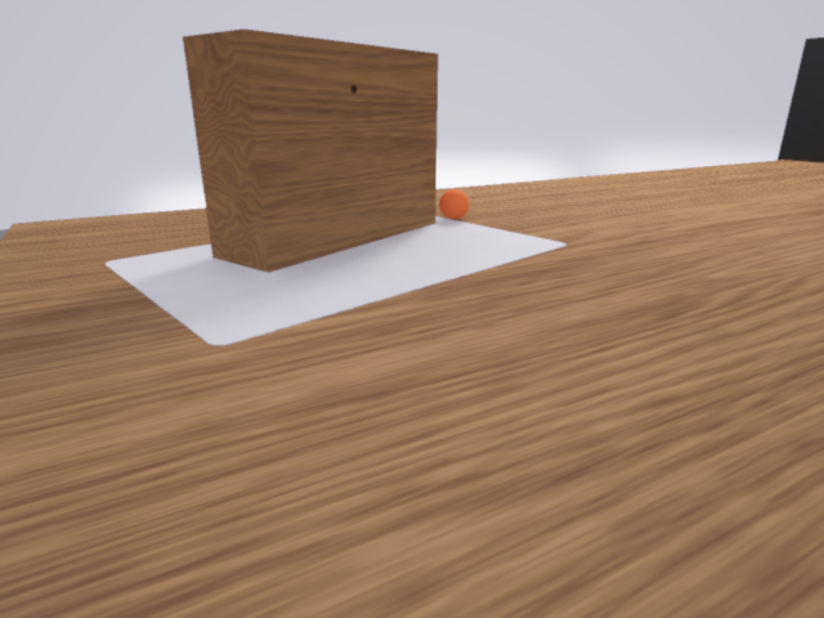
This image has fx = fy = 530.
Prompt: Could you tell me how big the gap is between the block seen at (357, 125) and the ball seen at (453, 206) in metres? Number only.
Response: 0.015

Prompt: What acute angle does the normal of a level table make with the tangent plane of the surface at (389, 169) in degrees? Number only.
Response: 0

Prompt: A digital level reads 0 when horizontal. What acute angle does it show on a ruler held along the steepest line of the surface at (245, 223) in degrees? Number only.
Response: 90

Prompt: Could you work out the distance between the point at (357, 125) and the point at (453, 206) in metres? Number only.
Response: 0.155

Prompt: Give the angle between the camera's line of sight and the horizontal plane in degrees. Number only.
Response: 21

